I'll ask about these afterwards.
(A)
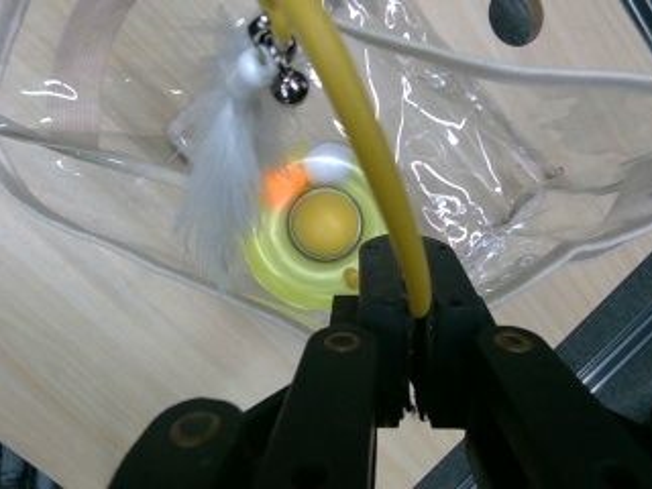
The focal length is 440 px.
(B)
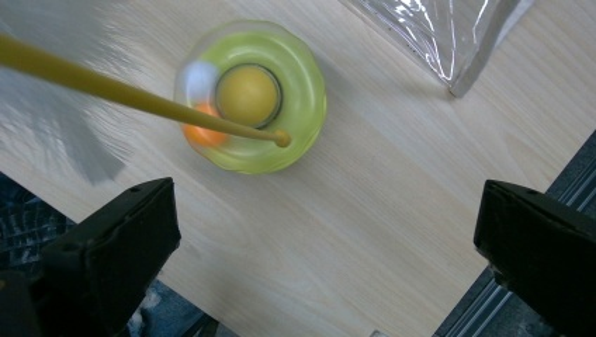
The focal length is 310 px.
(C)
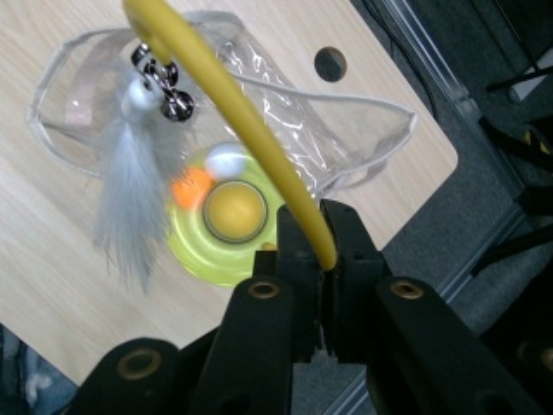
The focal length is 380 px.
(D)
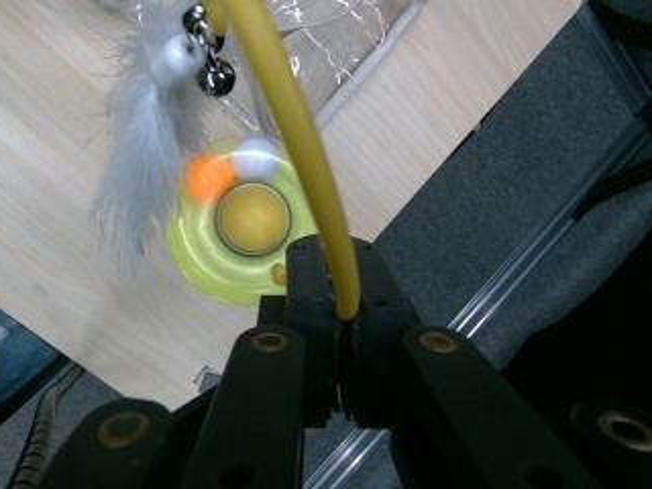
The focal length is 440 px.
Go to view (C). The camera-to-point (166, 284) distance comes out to 47.0 cm.
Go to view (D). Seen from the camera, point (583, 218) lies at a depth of 132.1 cm.
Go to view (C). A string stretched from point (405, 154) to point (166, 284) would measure 38.6 cm.
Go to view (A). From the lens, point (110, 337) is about 34.5 cm away.
